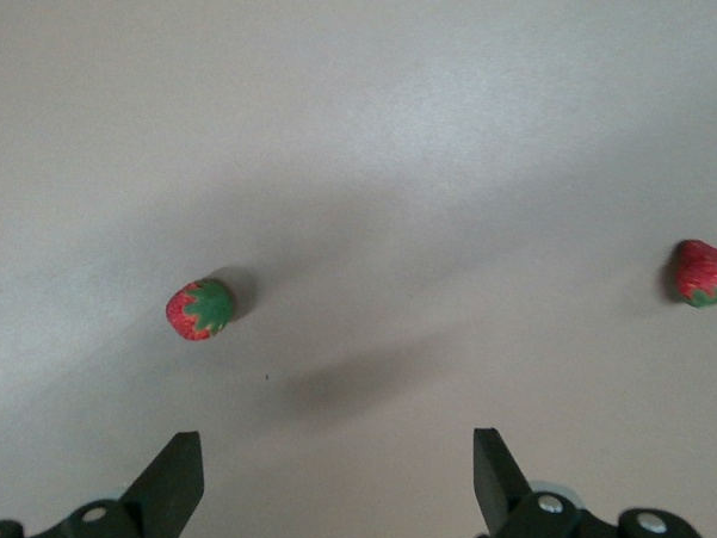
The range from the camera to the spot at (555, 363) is eleven inches.
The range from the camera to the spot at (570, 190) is ten inches.
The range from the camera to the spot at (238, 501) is eleven inches.
